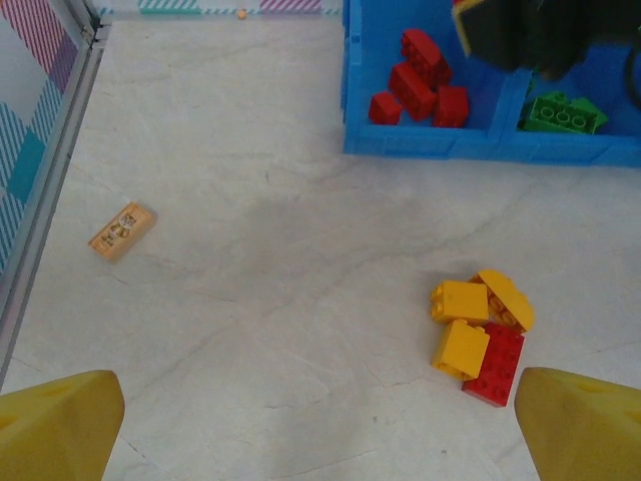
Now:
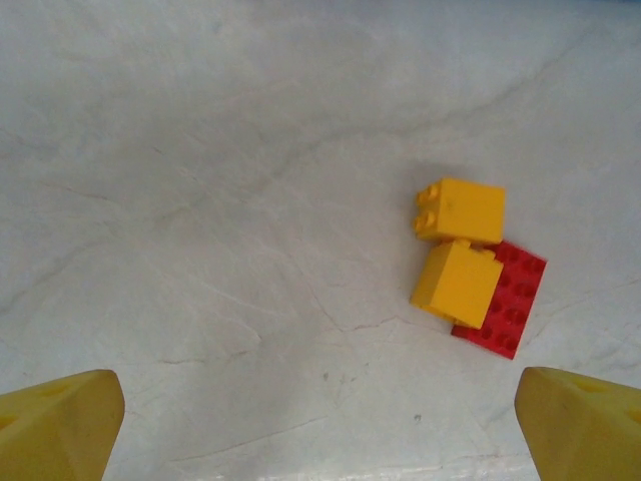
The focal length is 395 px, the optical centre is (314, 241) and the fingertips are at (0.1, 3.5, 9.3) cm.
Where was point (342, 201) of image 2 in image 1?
[379, 299]
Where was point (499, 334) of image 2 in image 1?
[494, 386]
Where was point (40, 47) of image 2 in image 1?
[198, 216]
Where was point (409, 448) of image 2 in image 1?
[440, 477]
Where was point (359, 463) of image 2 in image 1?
out of view
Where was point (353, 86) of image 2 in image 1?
[381, 228]
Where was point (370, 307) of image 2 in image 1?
[402, 369]
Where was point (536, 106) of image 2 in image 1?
[505, 233]
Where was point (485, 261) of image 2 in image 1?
[477, 333]
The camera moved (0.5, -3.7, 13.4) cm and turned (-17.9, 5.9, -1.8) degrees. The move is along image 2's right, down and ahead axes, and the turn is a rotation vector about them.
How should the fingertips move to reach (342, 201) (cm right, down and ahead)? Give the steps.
In image 1: (379, 299)
Lens distortion: small
Corrected for the turn = (379, 299) rotated by (17.9, -5.9, 1.8) degrees = (338, 176)
Shift in y = 176 - 201 = -25 px
Pixels from centre = 176 - 241 = -65 px
Depth = (focal length * move down - pixels from centre * move ahead) / shift = (395 * (-3.7) - (-65) * 13.4) / (-25) = (-1461.5 - (-871)) / (-25) = -590.5 / (-25) = 23.6 cm
Right of the camera = (x - centre x) * depth / focal length = (342 - 314) * 23.6 / 395 = 1.7 cm
Down from the camera = (y - centre y) * depth / focal length = (201 - 241) * 23.6 / 395 = -2.4 cm
Offset = (right, down, depth) - fingertips = (1.7, -2.4, 23.6) - (0.1, 3.5, 9.3) = (1.6, -5.9, 14.3) cm
If I closed now, would that point be between the fingertips? no
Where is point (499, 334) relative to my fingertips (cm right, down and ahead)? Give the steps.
In image 1: (494, 386)
Lens distortion: small
Corrected for the turn = (494, 386) rotated by (17.9, -5.9, 1.8) degrees = (435, 258)
Shift in y = 258 - 334 = -76 px
Pixels from centre = 258 - 241 = 17 px
Depth = (focal length * move down - pixels from centre * move ahead) / shift = (395 * (-3.7) - 17 * 13.4) / (-76) = (-1461.5 - 227.8) / (-76) = -1689.3 / (-76) = 22.2 cm
Right of the camera = (x - centre x) * depth / focal length = (499 - 314) * 22.2 / 395 = 10.4 cm
Down from the camera = (y - centre y) * depth / focal length = (334 - 241) * 22.2 / 395 = 5.2 cm
Offset = (right, down, depth) - fingertips = (10.4, 5.2, 22.2) - (0.1, 3.5, 9.3) = (10.3, 1.7, 12.9) cm
If I closed now, would that point be between the fingertips? no
